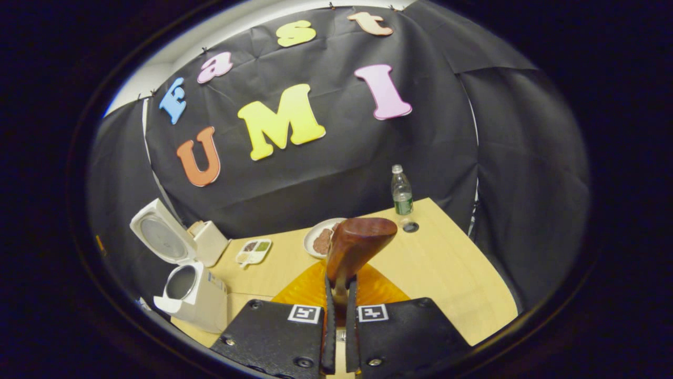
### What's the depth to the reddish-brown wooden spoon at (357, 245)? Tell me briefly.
Close to 74 millimeters.

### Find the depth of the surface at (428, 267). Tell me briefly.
347 millimeters or so.

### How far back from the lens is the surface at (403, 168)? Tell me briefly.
713 millimeters or so.

